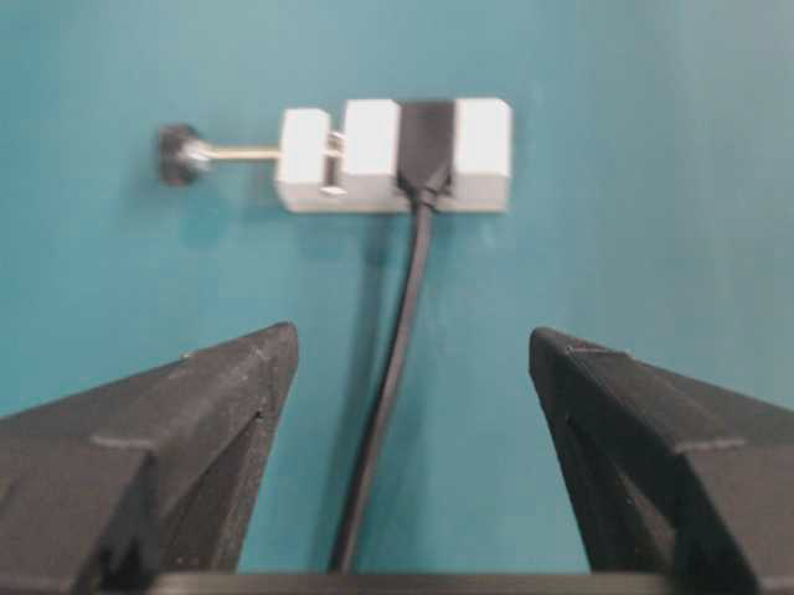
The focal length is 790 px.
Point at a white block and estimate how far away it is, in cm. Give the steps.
Pixel: (307, 127)
Endpoints: (299, 211), (306, 110)
Size in the image = √((306 - 299)² + (211 - 110)²) = 101 px
True size ≈ 3.0 cm
Distance from the camera = focal length · true size / size in the image = 790 · 3.0 / 101 = 23.5 cm
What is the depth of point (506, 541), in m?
0.19
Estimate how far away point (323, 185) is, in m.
0.23
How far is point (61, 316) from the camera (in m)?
0.23
